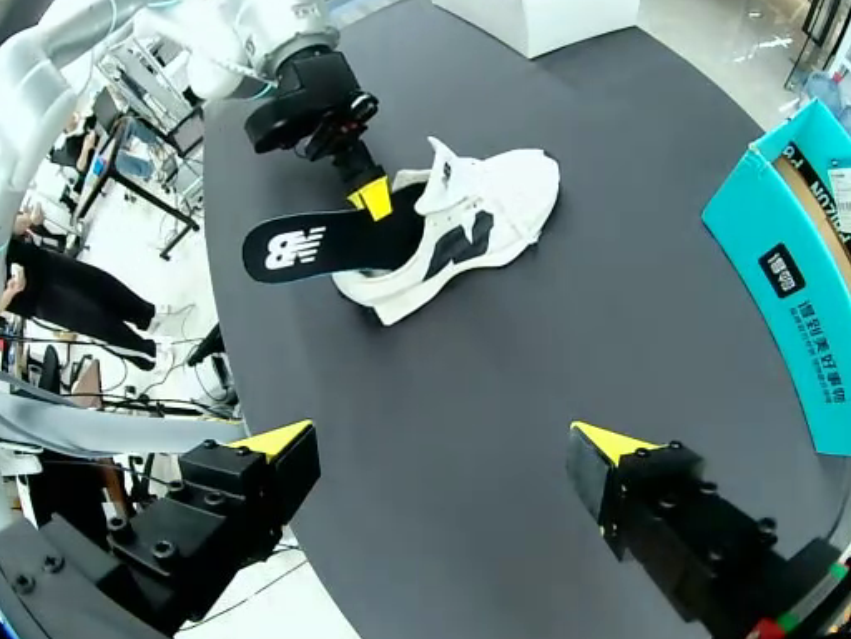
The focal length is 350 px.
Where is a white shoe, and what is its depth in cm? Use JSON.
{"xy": [487, 208], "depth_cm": 35.5}
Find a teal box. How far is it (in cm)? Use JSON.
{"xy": [738, 212], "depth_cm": 28.5}
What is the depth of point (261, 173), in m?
0.56
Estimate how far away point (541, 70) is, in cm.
48.5
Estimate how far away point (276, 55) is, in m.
0.25
